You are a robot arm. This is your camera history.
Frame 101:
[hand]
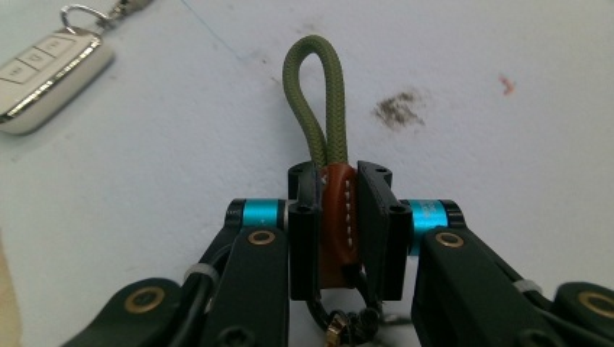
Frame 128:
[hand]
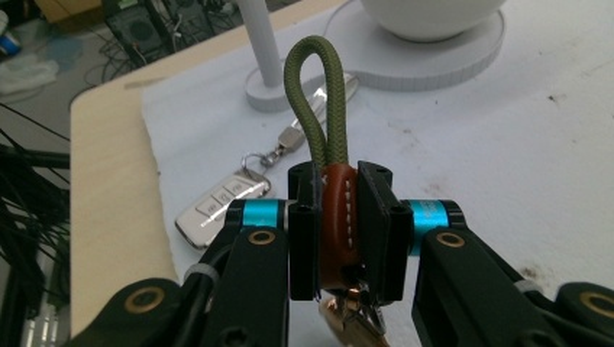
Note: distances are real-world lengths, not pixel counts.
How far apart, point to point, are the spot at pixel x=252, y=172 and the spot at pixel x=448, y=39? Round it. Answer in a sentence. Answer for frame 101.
The direct distance between the spot at pixel x=252, y=172 and the spot at pixel x=448, y=39 works out to 0.13 meters.

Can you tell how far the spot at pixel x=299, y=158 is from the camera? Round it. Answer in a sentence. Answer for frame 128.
The estimated depth of the spot at pixel x=299, y=158 from the camera is 0.25 meters.

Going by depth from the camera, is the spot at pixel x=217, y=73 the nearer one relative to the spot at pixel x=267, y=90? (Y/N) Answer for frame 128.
N

